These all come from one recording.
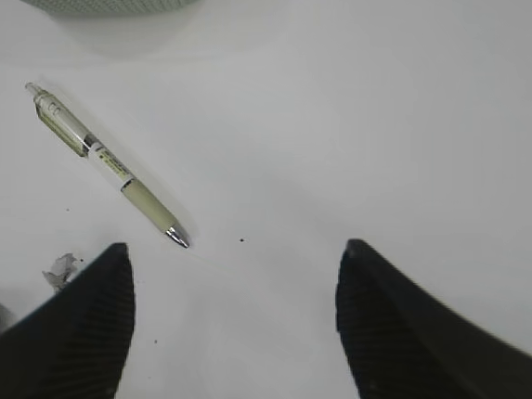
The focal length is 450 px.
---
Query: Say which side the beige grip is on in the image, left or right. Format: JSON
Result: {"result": "left"}
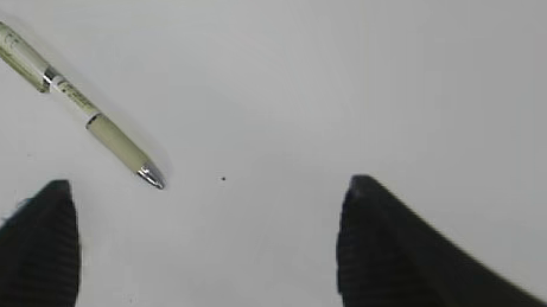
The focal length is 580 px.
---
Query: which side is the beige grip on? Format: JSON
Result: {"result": "left"}
